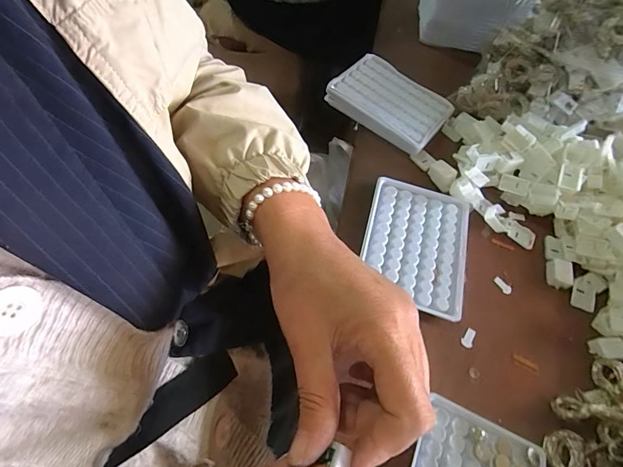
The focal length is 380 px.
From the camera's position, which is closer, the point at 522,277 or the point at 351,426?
the point at 351,426

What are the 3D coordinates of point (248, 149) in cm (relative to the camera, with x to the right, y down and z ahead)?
(-4.7, -6.2, 27.6)

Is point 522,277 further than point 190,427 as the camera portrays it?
Yes

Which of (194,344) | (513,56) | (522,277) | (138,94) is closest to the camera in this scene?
(138,94)

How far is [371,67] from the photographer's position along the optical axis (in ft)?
1.51

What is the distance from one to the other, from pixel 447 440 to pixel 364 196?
229 mm

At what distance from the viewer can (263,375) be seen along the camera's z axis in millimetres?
401

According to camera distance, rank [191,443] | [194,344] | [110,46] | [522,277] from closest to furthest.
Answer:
1. [110,46]
2. [191,443]
3. [194,344]
4. [522,277]

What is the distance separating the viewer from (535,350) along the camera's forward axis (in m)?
0.34

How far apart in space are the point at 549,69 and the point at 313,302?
1.254ft

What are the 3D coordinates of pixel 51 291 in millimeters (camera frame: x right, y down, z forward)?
(-133, 29, 191)

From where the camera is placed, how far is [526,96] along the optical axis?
42.9cm

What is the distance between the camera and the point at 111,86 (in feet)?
0.65

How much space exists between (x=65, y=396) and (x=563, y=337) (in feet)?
1.26

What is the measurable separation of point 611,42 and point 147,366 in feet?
1.53

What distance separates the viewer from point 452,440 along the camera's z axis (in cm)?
29.5

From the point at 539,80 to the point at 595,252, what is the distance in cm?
19.2

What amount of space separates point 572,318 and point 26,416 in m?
0.42

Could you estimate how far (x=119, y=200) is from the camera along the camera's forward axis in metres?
0.20

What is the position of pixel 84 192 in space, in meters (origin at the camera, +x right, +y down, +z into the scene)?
(-0.113, -0.021, 0.185)

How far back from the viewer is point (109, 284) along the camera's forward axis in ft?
0.65

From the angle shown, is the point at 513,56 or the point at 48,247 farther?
the point at 513,56

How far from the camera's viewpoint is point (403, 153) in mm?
436
